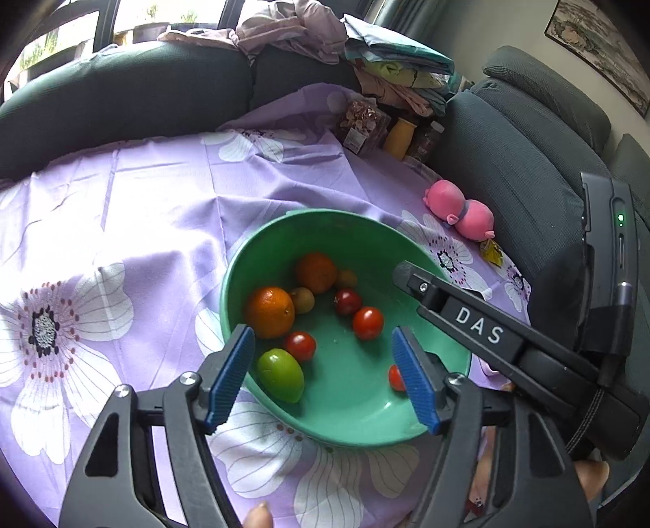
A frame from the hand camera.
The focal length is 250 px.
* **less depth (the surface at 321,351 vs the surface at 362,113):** The surface at 321,351.
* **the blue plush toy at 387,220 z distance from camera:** Blue plush toy not visible.
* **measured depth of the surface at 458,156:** 58.1 centimeters.
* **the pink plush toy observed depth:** 46.4 centimeters.
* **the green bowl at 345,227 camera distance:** 24.5 centimeters.
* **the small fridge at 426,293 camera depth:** Not in frame.
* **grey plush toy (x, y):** Can't see any grey plush toy.
